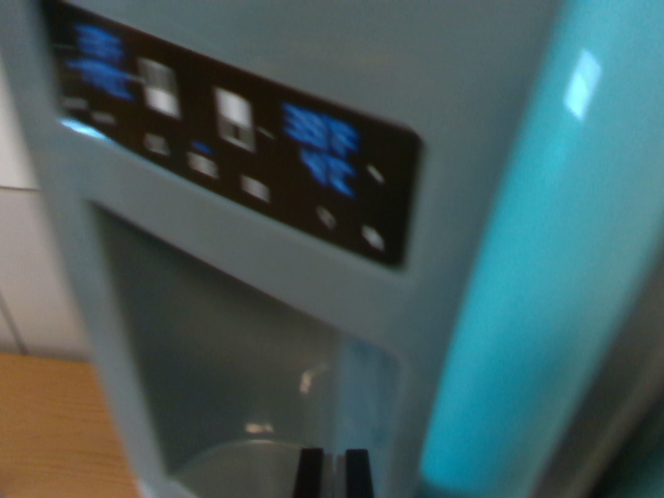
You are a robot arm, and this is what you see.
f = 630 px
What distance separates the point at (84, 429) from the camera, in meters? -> Approximately 0.511 meters
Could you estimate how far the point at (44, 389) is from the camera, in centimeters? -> Approximately 53.7 centimeters
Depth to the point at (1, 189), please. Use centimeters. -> Approximately 45.6 centimeters
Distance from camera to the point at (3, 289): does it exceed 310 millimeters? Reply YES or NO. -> YES
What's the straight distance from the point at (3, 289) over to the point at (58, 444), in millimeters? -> Approximately 136 millimeters
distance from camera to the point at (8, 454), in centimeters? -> Approximately 49.2 centimeters
